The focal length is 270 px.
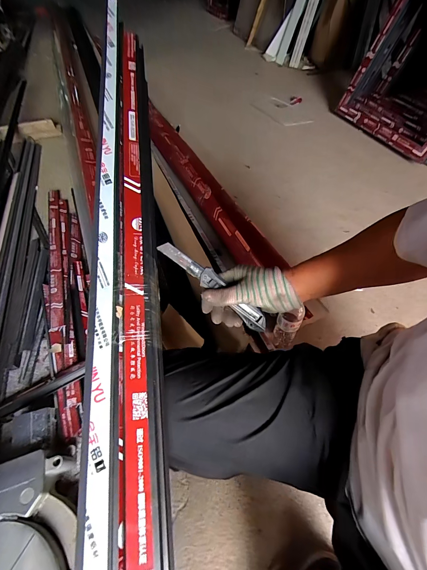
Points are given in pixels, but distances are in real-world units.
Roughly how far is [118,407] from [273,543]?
21.10 inches

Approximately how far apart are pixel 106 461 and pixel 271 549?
0.520 m

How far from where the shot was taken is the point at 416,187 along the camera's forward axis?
1.424 meters

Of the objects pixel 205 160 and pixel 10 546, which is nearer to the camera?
pixel 10 546

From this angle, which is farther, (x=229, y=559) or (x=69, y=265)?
(x=69, y=265)

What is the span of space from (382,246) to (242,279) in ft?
0.625

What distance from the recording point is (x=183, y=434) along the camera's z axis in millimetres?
319

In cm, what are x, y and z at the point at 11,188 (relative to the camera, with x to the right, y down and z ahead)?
(-99.7, -47.8, 133.3)

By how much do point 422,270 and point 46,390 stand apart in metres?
0.832

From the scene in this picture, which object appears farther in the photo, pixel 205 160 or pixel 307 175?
pixel 205 160

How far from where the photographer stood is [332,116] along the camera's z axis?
5.813 feet

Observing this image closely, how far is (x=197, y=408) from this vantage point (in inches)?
12.64

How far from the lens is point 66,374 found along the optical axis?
71.6 centimetres

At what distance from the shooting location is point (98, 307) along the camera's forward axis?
0.324m

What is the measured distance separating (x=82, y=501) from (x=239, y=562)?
492mm

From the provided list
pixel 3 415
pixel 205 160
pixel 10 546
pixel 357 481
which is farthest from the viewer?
pixel 205 160

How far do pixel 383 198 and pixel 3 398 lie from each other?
177.9 centimetres

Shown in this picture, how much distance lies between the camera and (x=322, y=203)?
1400 millimetres

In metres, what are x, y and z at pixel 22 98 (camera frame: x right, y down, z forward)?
(-1.500, -1.469, 2.123)

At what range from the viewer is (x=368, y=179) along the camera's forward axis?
1.479 m

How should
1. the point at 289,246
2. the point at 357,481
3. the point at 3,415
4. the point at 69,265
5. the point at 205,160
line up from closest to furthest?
1. the point at 357,481
2. the point at 3,415
3. the point at 69,265
4. the point at 289,246
5. the point at 205,160

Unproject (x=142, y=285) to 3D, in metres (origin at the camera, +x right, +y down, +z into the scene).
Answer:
(-0.090, 0.001, 0.340)

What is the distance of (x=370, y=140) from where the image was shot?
1543 mm
